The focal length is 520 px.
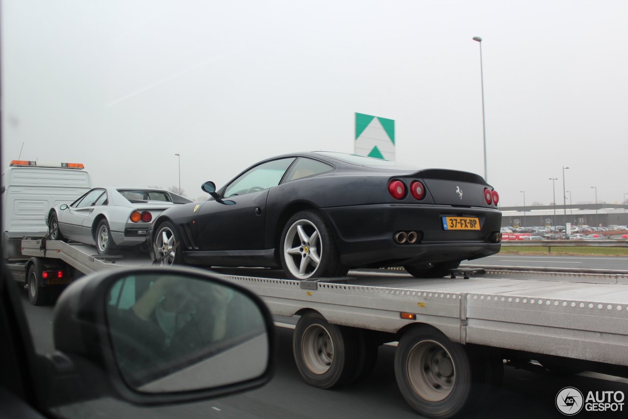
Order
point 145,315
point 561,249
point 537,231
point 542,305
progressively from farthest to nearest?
1. point 537,231
2. point 561,249
3. point 542,305
4. point 145,315

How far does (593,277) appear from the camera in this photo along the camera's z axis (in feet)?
15.2

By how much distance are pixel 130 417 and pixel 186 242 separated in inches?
160

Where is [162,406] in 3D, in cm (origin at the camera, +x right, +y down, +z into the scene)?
(-37, 47, 124)

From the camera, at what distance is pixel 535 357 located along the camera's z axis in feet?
10.3

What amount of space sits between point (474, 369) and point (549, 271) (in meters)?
2.33

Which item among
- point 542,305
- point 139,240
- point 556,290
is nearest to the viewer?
point 542,305

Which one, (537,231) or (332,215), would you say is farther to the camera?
(537,231)

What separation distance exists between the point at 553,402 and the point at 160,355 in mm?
3379

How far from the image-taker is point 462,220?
166 inches

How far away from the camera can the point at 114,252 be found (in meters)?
7.12

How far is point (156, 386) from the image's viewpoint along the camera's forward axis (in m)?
1.26

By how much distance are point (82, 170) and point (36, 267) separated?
11.8 ft

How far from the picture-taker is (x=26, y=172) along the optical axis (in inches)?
408

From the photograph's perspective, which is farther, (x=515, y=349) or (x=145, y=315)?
(x=515, y=349)

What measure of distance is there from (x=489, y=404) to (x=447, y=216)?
141 centimetres

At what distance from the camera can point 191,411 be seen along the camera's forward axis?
8.56ft

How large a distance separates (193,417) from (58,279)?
6052mm

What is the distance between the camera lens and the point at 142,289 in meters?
1.40

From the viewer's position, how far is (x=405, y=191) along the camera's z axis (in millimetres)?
3924

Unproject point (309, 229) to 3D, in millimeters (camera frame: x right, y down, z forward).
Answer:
(-36, 168, 4410)

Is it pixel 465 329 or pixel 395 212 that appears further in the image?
pixel 395 212

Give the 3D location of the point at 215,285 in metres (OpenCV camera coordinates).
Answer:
(-0.30, 0.23, 1.55)
